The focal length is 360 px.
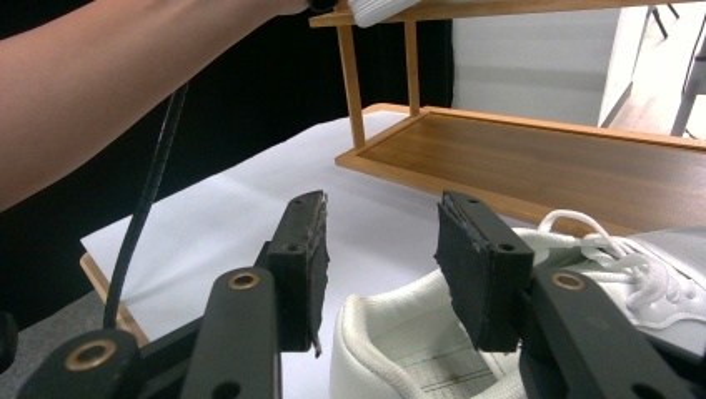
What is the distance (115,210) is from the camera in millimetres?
1200

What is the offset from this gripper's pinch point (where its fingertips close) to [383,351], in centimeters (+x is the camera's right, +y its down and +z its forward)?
(0.8, 7.5, 8.1)

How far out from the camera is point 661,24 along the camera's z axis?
10.622ft

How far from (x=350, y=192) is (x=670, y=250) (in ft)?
0.995

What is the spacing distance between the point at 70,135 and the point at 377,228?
25.9cm

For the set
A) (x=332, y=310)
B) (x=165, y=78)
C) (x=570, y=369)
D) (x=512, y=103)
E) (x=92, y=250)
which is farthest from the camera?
(x=512, y=103)

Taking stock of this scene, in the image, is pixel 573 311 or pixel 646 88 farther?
pixel 646 88

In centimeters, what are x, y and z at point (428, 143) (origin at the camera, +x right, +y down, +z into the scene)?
(10.8, -7.8, 51.0)

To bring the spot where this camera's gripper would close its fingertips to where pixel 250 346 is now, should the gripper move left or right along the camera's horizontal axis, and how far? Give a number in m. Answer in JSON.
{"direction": "left", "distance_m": 0.024}

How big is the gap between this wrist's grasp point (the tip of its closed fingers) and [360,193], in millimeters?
324

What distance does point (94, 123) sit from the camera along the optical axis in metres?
0.213

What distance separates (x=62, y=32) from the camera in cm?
20.1

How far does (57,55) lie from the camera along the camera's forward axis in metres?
0.196

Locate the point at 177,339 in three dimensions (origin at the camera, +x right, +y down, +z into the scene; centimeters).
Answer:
(-3.1, 2.5, 6.4)

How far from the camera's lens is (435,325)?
202 millimetres

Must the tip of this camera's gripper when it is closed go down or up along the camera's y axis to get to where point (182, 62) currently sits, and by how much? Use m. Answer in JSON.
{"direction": "up", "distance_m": 0.094}

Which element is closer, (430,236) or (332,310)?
(332,310)

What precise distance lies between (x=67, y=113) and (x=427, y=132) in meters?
0.441

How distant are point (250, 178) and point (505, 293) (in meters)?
0.479

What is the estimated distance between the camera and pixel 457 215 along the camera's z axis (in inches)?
3.68

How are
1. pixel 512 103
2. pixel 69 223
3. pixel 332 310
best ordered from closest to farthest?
pixel 332 310
pixel 69 223
pixel 512 103

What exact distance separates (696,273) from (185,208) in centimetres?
48.8

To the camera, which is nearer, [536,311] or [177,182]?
[536,311]

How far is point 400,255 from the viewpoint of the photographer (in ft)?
1.093

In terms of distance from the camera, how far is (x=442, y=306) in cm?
19.6

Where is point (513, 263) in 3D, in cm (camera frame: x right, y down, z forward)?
(3.3, 1.3, 7.3)

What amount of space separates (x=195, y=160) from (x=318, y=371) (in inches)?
46.90
